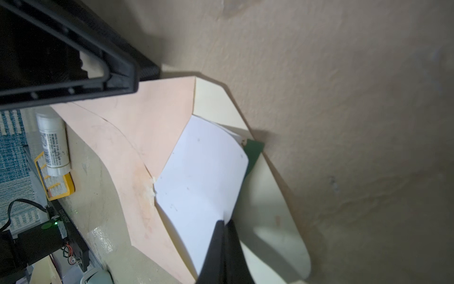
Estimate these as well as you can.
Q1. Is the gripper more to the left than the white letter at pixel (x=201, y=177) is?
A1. no

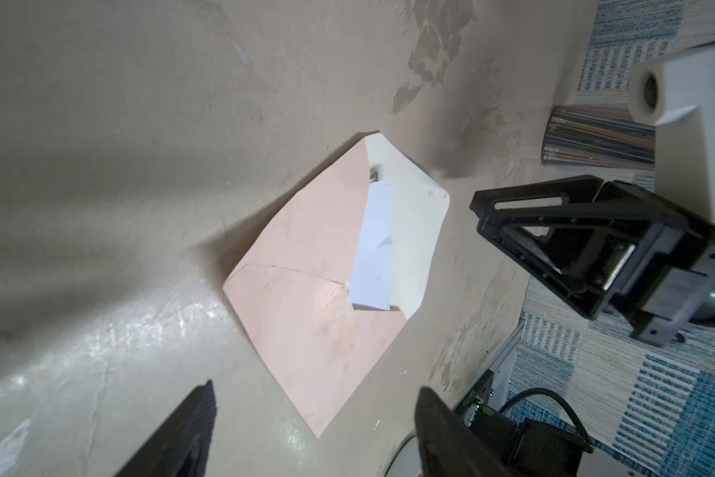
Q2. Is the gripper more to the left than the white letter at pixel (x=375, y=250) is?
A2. yes

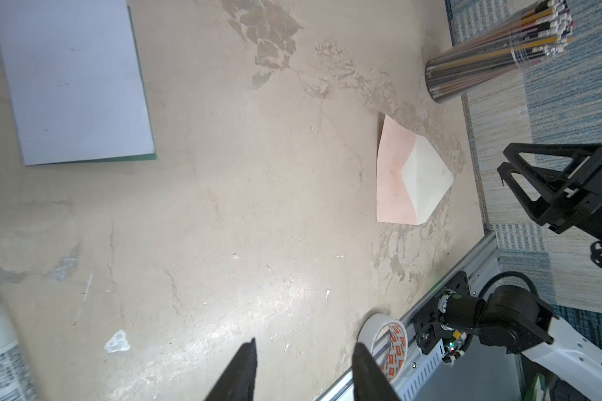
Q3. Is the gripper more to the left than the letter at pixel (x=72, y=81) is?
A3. no

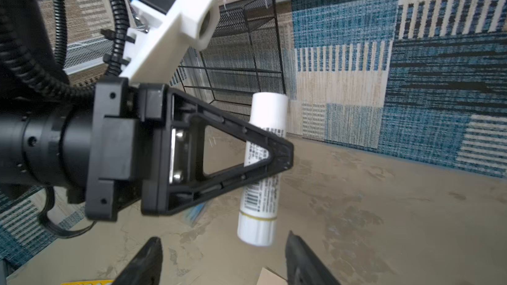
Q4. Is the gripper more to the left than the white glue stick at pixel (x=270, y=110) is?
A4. yes

